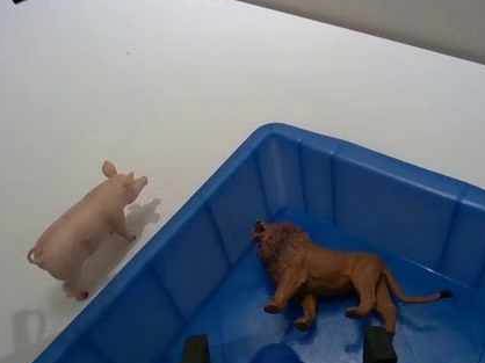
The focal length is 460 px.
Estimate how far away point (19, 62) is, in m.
0.511
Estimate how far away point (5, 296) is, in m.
0.326
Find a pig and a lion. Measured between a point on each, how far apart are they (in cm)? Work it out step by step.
Pig: at (62, 249), depth ≈ 28.5 cm
Lion: at (304, 269), depth ≈ 26.9 cm
Gap in the image plane ≈ 15.1 cm
Depth gap = 28.5 - 26.9 = 1.6 cm
Straight-line distance = √(gap in the image plane² + depth gap²) = √(15.1² + 1.6²) = 15.2 cm
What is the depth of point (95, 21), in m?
0.549
